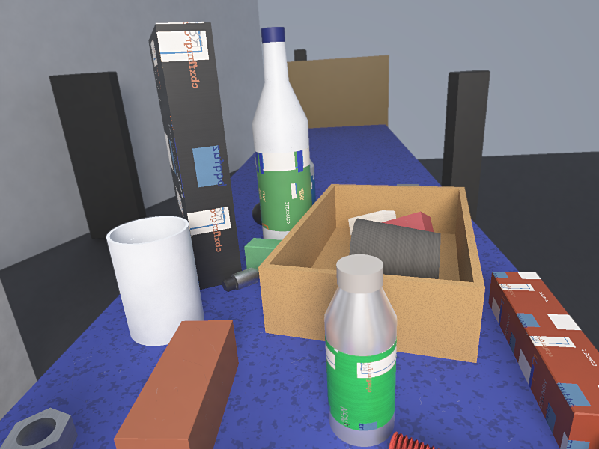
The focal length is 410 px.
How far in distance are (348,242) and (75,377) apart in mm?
384

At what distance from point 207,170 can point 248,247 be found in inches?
4.85

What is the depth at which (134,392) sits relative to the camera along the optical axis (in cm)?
34.9

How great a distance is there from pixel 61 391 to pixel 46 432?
5.3 centimetres

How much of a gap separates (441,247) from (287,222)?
0.220 metres

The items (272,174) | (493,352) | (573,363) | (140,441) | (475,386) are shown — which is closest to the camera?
(140,441)

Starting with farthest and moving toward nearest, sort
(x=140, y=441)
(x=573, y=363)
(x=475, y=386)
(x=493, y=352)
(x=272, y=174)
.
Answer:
1. (x=272, y=174)
2. (x=493, y=352)
3. (x=475, y=386)
4. (x=573, y=363)
5. (x=140, y=441)

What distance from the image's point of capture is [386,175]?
982mm

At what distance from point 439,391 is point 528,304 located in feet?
0.389

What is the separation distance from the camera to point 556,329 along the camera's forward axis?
0.332 m

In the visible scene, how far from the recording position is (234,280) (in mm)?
495

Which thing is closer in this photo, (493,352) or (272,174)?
(493,352)

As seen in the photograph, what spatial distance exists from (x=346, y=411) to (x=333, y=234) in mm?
384

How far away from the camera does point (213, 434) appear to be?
29.3cm

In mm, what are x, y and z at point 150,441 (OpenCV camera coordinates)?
(-90, 131, 246)

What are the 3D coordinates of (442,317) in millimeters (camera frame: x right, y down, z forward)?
(123, 80, 352)

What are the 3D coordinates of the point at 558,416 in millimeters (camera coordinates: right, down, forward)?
(175, 130, 275)

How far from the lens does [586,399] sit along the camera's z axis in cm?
26.3

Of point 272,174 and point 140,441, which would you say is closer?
point 140,441

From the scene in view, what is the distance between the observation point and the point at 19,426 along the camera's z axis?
295 millimetres

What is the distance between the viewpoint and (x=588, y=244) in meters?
2.373

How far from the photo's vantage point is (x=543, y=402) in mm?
301

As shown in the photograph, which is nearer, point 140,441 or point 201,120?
point 140,441
